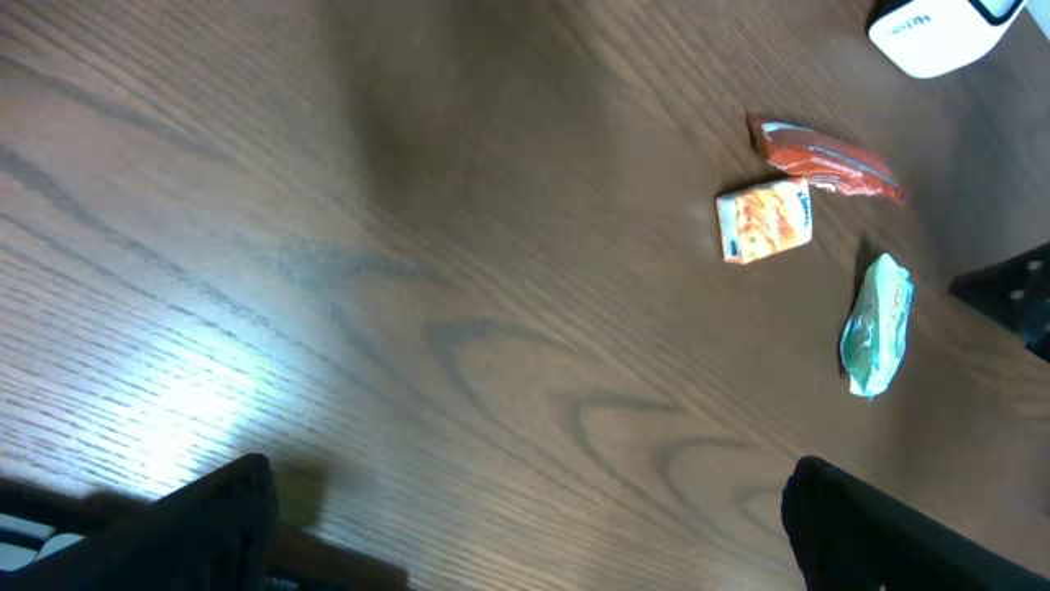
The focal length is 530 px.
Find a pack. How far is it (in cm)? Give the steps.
Location: (875, 325)
Edge pixels: (854, 392), (903, 267)
Span in pixels = √((903 − 854)² + (392 − 267)²) = 134 px
Real span ≈ 12.5 cm
Distance = focal length × real span / span in pixels = 530 × 12.5 / 134 = 49.4 cm
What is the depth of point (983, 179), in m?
0.544
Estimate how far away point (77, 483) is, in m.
0.288
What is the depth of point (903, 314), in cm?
49.3
